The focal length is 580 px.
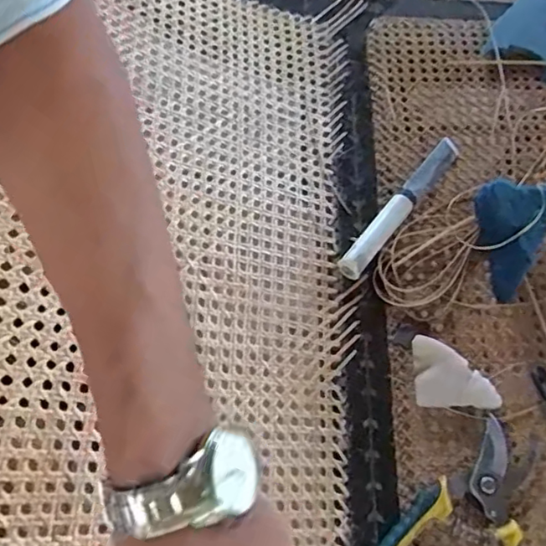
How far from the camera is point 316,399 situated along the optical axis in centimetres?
48.4

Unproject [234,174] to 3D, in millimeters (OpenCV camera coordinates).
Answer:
(-35, -89, 521)

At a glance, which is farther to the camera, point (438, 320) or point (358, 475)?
point (438, 320)

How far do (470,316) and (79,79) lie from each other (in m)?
0.402

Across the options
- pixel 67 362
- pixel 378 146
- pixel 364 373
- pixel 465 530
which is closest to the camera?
pixel 67 362

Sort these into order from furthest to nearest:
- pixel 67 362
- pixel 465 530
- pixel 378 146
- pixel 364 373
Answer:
pixel 378 146
pixel 364 373
pixel 465 530
pixel 67 362

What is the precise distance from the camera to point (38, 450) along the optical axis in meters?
0.367

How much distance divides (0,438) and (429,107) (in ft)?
1.671

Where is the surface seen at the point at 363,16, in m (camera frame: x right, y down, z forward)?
(0.103, -0.294, 0.661)

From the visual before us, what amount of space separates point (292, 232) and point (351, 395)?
0.155 metres

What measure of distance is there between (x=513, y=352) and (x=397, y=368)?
10.6cm

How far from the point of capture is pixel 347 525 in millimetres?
459

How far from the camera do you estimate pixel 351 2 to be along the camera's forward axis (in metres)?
0.647

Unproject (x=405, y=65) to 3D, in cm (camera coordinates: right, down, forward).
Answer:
(14.6, -22.8, 63.5)

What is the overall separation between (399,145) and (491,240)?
0.147 m

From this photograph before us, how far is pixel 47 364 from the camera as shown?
38.5cm

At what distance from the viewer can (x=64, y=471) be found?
0.371m

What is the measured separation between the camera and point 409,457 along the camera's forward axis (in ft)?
1.582

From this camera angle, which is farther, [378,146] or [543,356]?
[378,146]

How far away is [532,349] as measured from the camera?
0.519 metres

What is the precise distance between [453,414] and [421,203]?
0.200 metres

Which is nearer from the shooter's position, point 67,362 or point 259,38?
point 67,362

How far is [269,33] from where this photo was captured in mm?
622
